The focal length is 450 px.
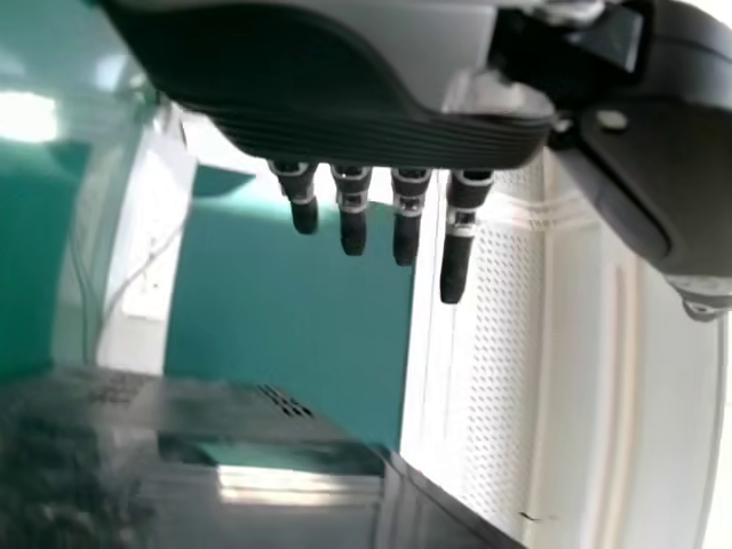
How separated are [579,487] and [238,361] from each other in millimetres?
727

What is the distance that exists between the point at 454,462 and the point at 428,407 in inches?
5.35

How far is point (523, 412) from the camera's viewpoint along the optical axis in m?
0.960

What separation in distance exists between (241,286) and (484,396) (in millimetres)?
540

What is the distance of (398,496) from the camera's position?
19.3cm

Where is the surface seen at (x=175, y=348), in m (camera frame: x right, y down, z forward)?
(-0.322, 0.134, 0.682)

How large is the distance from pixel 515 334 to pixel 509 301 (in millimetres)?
76

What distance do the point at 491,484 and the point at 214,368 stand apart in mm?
624

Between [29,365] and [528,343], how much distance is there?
94.5 centimetres

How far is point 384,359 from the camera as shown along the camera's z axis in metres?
0.845

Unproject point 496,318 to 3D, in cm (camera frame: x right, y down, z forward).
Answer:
(26.2, 11.8, 96.9)

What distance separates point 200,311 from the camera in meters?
0.712

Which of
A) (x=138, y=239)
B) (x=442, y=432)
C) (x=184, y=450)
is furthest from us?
(x=442, y=432)

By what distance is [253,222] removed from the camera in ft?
2.553

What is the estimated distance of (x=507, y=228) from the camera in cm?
103.5

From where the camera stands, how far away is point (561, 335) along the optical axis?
3.218 ft

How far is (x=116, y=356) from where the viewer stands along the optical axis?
0.619 meters

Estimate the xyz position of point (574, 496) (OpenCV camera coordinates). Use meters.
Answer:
(0.417, 0.489, 0.829)

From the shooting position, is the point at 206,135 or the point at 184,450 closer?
the point at 184,450

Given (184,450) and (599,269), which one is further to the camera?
(599,269)

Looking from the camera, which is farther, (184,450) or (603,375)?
(603,375)

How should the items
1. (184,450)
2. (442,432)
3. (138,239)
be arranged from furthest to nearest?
(442,432) → (138,239) → (184,450)

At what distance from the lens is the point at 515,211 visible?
3.478 feet
